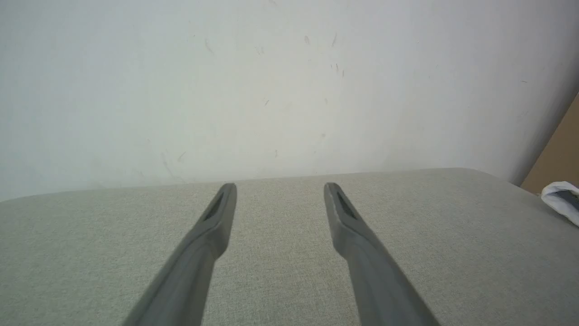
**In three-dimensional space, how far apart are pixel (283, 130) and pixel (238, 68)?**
Approx. 6.9 in.

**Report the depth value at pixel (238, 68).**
Approx. 18.6 in.

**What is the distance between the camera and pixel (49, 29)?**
Approx. 14.4 in.

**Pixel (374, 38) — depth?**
Approx. 19.9 in.

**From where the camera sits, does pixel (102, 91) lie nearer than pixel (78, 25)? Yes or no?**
No.

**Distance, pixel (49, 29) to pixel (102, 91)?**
Approx. 5.0 in.

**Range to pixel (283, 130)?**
Approx. 22.2 in.

